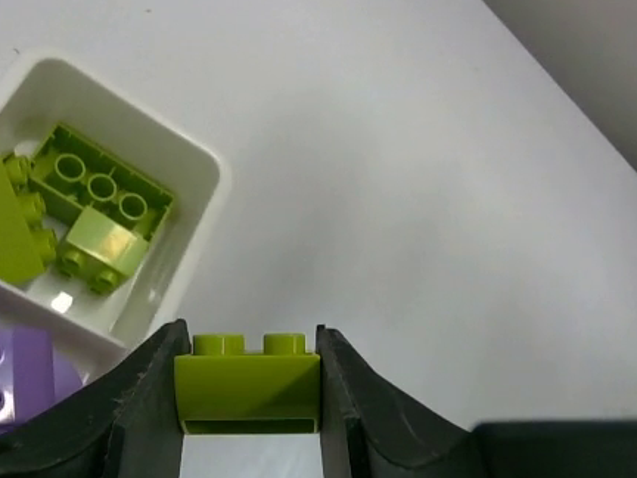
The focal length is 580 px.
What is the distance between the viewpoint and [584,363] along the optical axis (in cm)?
45.5

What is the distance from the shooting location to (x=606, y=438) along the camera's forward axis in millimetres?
34

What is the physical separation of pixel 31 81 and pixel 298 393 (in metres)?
0.175

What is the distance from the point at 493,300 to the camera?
42.0 cm

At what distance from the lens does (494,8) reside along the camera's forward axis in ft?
1.962

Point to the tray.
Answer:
[192, 164]

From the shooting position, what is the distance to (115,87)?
23.8cm

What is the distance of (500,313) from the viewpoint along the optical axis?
0.420 m

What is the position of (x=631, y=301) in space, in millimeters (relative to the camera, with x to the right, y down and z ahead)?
(275, 56, 523)

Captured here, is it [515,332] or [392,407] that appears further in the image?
[515,332]

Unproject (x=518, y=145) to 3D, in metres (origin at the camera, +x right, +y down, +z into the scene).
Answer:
(0.167, -0.078, 0.503)

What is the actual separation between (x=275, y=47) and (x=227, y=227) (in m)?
0.136

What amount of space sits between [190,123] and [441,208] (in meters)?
0.191

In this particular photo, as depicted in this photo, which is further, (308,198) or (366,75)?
(366,75)

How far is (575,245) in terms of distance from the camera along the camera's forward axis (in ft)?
1.642

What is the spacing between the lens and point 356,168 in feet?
1.267

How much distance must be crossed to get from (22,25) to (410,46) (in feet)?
0.938
